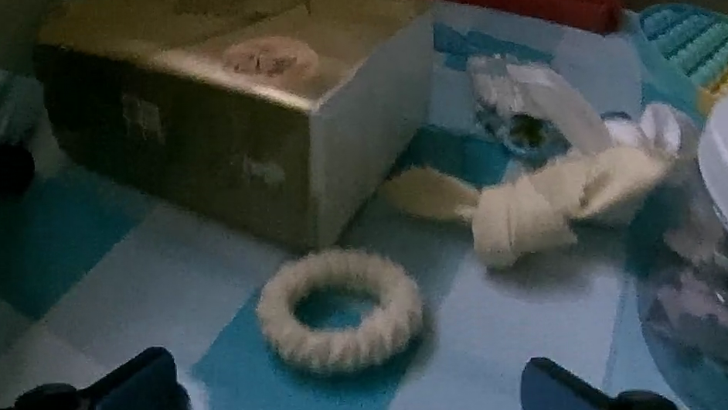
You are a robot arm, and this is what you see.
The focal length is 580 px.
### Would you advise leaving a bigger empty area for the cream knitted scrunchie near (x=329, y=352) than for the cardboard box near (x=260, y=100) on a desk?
no

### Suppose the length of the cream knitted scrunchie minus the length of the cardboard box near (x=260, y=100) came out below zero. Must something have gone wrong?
no

